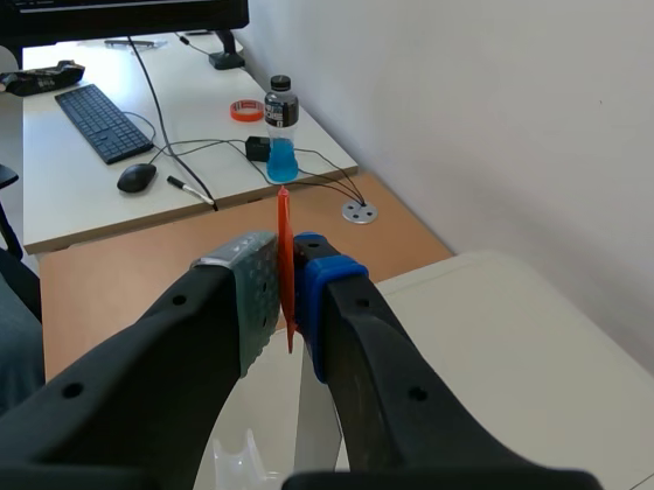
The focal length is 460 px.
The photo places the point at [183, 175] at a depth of 40 inches.
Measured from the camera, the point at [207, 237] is 35 inches away.
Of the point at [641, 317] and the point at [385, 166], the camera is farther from the point at [385, 166].
